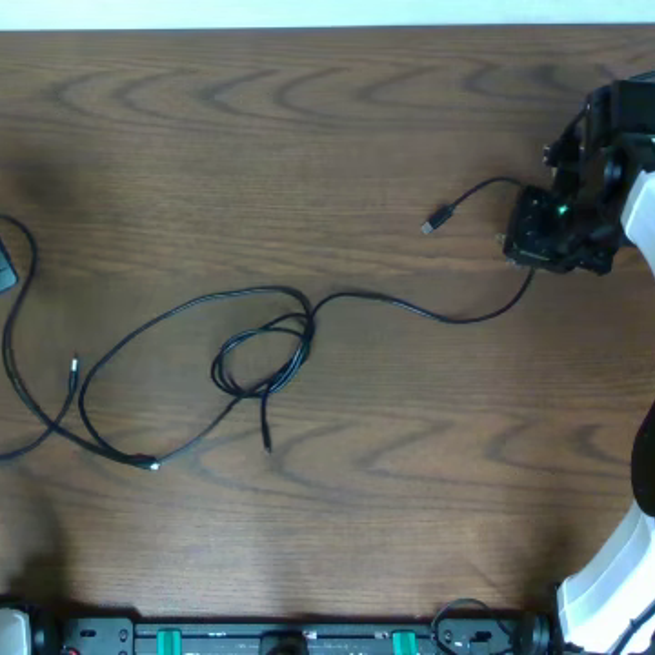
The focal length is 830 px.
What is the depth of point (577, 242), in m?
0.752
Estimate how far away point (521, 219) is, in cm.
79.5
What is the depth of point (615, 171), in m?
0.633
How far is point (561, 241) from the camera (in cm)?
76.8
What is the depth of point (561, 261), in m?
0.793
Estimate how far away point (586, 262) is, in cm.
79.6
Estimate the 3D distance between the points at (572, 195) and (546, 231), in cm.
4.2
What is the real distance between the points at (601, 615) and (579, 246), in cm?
32.2
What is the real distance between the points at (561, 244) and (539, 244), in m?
0.025
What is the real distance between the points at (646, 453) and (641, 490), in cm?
2.4
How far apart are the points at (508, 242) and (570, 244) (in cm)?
5.7
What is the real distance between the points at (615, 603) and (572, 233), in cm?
32.1
